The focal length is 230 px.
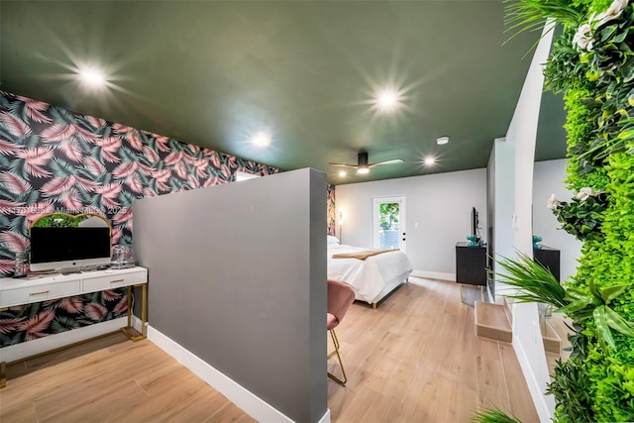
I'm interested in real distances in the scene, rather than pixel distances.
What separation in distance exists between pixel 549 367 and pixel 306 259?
1522mm

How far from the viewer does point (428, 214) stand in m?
5.59

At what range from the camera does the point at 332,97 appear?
2193 millimetres

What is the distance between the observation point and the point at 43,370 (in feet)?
6.79

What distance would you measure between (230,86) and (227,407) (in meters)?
2.56

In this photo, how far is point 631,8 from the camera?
0.48 meters

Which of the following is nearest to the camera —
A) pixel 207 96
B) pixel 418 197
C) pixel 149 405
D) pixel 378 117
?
pixel 149 405

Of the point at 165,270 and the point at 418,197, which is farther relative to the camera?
the point at 418,197

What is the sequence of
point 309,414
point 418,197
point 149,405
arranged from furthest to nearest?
1. point 418,197
2. point 149,405
3. point 309,414

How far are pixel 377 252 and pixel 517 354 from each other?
7.30ft

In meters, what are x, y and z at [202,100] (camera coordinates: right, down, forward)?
(-1.14, -1.10, 2.27)

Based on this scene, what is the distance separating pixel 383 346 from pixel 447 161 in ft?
12.0

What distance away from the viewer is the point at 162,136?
3.23 meters

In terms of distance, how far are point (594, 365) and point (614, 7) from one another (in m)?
0.82

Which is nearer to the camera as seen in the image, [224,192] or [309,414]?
[309,414]

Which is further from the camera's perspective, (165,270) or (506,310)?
(506,310)

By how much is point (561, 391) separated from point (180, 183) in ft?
13.3

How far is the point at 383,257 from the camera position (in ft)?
12.7

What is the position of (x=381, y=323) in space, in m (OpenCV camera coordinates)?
(0.85, 1.47, 2.99)

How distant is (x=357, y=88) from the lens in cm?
204

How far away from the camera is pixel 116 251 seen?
2766 millimetres

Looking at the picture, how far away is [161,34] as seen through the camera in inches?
58.6

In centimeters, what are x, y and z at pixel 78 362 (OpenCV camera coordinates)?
(-230, 145, 220)
